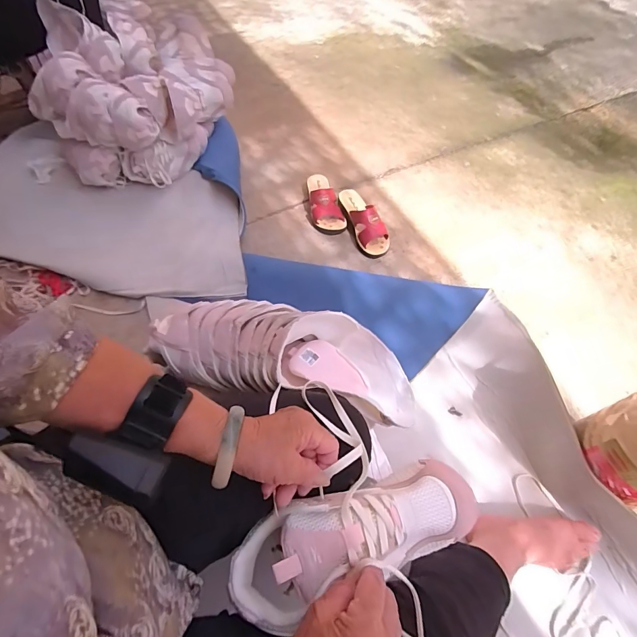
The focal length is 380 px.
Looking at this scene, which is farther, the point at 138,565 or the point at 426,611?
the point at 426,611

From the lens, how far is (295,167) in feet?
3.92

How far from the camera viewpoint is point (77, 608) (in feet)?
0.62

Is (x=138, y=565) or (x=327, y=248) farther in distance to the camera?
(x=327, y=248)

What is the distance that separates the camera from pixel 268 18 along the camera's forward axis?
1.82m

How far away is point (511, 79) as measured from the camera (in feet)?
4.77

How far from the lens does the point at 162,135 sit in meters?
1.07

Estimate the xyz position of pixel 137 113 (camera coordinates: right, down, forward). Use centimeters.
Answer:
(-45.3, -51.5, 95.6)

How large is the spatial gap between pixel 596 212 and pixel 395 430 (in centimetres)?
90.1

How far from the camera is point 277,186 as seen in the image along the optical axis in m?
1.16

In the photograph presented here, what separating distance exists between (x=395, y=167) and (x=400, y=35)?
926 millimetres

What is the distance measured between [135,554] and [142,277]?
792 millimetres

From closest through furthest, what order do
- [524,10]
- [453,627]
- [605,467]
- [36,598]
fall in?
1. [36,598]
2. [453,627]
3. [605,467]
4. [524,10]

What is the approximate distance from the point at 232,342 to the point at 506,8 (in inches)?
84.77

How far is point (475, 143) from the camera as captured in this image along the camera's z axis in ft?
4.12

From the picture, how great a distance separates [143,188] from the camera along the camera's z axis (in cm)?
116.5

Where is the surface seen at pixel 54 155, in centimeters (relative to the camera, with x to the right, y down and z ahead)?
(-80.7, -49.8, 116.4)

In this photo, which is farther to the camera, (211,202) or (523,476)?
(211,202)

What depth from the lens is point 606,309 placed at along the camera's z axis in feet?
3.04

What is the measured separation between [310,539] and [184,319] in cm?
37.7

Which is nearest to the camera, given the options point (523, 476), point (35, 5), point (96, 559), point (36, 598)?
point (36, 598)

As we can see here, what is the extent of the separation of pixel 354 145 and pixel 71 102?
2.631ft

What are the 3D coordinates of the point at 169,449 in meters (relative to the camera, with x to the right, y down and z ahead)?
(-0.116, 0.101, 0.295)
